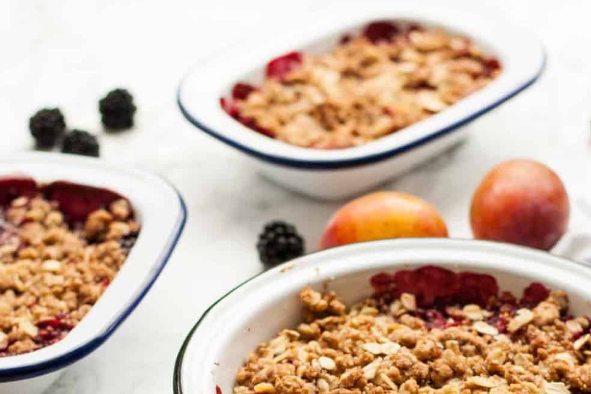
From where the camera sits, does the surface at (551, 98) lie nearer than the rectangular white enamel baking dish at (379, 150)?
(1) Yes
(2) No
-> (2) No
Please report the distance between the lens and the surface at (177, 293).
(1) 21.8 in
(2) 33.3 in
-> (2) 33.3 in
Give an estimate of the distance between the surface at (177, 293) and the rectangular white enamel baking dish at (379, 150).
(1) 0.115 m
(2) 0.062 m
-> (1) 0.115 m
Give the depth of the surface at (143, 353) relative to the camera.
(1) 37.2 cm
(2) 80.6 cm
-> (2) 80.6 cm
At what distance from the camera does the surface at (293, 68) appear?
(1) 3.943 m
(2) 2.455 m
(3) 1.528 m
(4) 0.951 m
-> (4) 0.951 m
